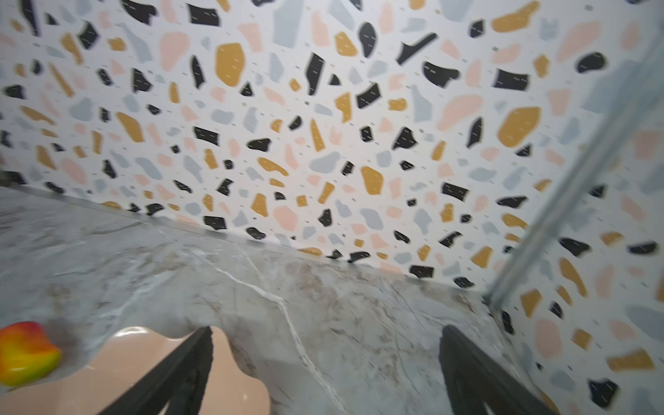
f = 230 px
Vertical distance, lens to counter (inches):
13.9
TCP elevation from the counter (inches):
10.4
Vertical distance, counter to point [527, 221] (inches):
6.8
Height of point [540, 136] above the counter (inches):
12.5
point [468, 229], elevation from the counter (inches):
5.0
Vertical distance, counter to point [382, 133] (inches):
10.6
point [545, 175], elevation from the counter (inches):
10.3
